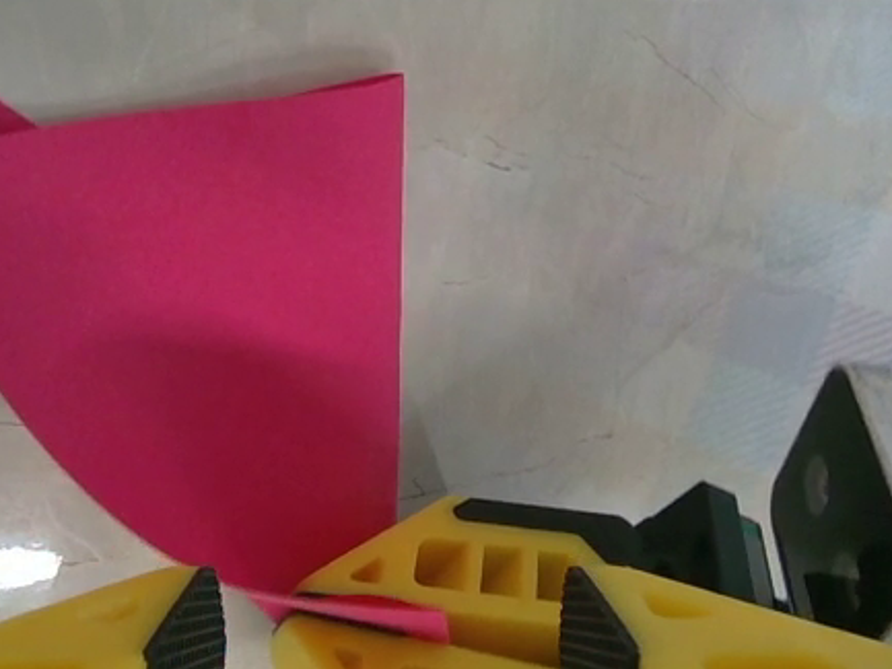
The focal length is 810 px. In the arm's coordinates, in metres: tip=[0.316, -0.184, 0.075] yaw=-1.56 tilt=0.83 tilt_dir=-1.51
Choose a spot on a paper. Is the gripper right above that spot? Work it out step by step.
Paper: pixel (169, 283)
Spot straight below the gripper: (126, 428)
Gap right in the image ≈ 0.009 m
Gap up in the image ≈ 0.022 m
Image right, in the arm's axes = (cos(yaw), sin(yaw)) = (cos(-1.56), sin(-1.56)) = (0.011, -1.000)
Image up, in the arm's axes = (-sin(yaw), cos(yaw)) = (1.000, 0.011)
Move = gap right * image right + gap up * image up = 0.009 * (0.011, -1.000) + 0.022 * (1.000, 0.011) = (0.022, -0.009) m
Goal = tip + move = (0.316, -0.184) + (0.022, -0.009) = (0.338, -0.193) m
Distance to move = sqrt(0.022^2 + (-0.009)^2) = 0.024 m
Lined up (within 0.02 m)? 0.024 >= 0.02, so no
